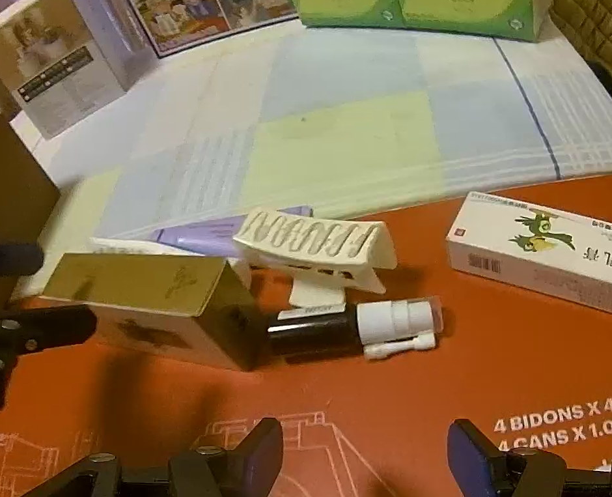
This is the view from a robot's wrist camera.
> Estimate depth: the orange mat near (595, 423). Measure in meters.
0.183 m.
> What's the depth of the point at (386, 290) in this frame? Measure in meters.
0.249 m.
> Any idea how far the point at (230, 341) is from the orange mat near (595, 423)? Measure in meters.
0.185 m.
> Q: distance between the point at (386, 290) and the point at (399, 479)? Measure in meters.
0.096 m.
